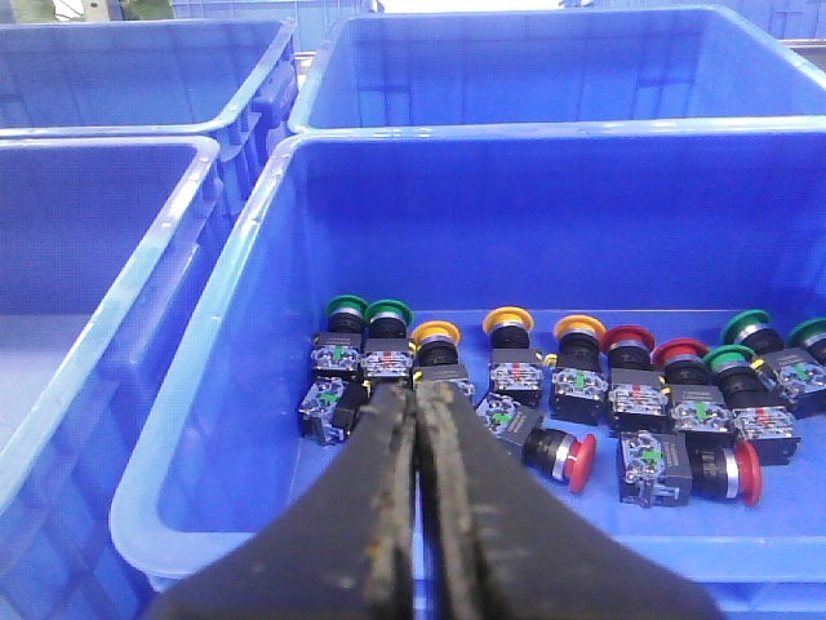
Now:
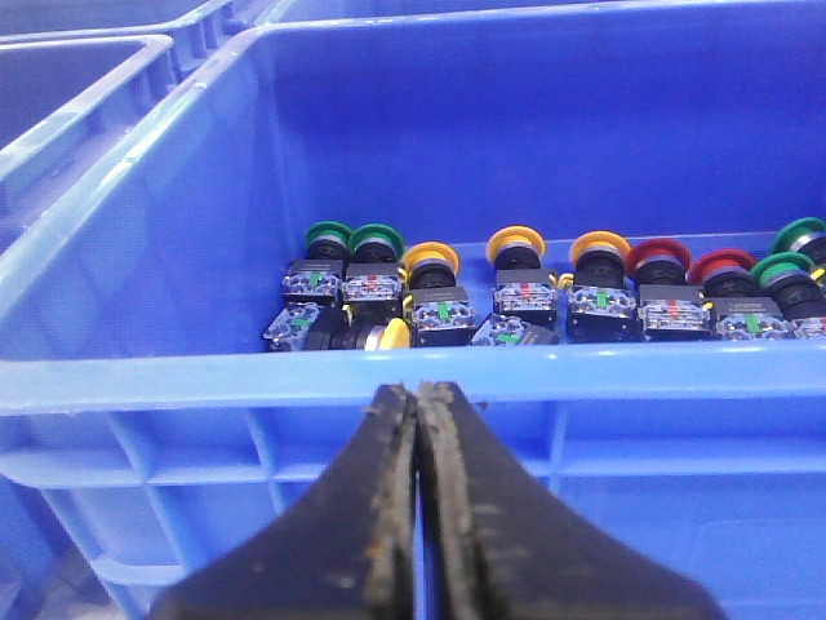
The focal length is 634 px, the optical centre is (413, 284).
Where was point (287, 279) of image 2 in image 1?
[314, 353]
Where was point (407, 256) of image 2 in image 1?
[416, 331]
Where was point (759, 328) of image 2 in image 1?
[706, 415]
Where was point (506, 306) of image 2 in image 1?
[500, 385]
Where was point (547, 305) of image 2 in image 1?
[535, 385]
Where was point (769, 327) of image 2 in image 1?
[714, 414]
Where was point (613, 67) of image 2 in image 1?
[597, 179]
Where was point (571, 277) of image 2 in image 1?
[554, 357]
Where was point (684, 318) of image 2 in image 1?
[646, 403]
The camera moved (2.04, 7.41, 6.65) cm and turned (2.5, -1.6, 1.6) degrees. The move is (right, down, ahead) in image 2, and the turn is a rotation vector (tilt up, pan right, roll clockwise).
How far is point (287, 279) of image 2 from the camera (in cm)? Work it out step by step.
Match in image 1: (314, 353)
Lens distortion: small
Without the rotation = (314, 353) rotated by (-2.5, 1.6, -1.6) degrees = (334, 383)
Disparity in y = 383 - 279 = 104 px
Pixels from centre = 383 - 284 = 99 px
Depth = (focal length * move down - pixels from centre * move ahead) / disparity = (634 * 7.41 - 99 * 6.65) / 104 = (4697.94 - 658.35) / 104 = 4039.59 / 104 = 38.8 cm
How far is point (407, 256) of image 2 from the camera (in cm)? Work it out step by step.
Match in image 1: (416, 331)
Lens distortion: small
Without the rotation = (416, 331) rotated by (-2.5, 1.6, -1.6) degrees = (435, 359)
Disparity in y = 359 - 256 = 103 px
Pixels from centre = 359 - 284 = 75 px
Depth = (focal length * move down - pixels from centre * move ahead) / disparity = (634 * 7.41 - 75 * 6.65) / 103 = (4697.94 - 498.75) / 103 = 4199.19 / 103 = 40.8 cm
